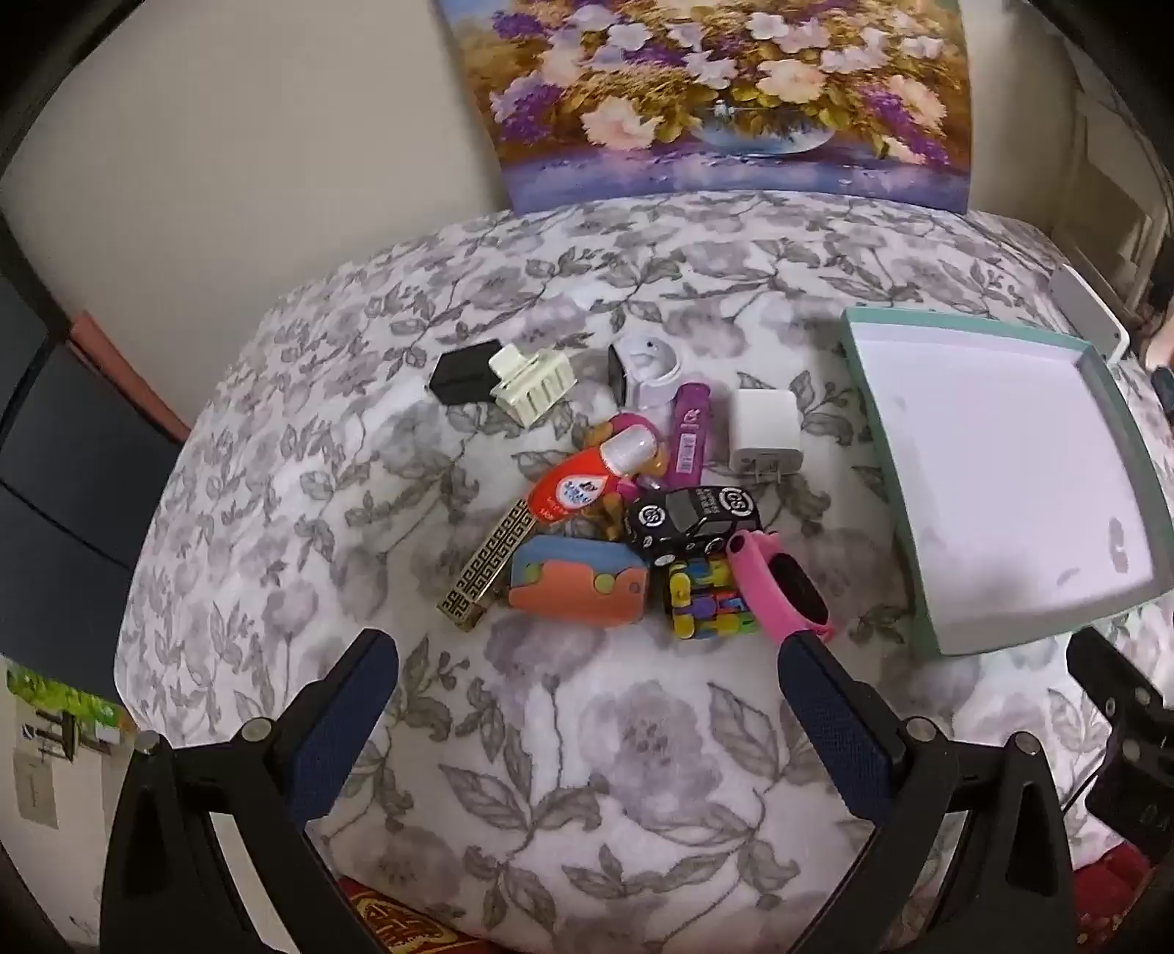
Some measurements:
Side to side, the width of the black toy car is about 3.2 cm.
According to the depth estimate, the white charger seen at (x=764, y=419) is 23.2 cm from the camera.
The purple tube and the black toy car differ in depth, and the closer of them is the black toy car.
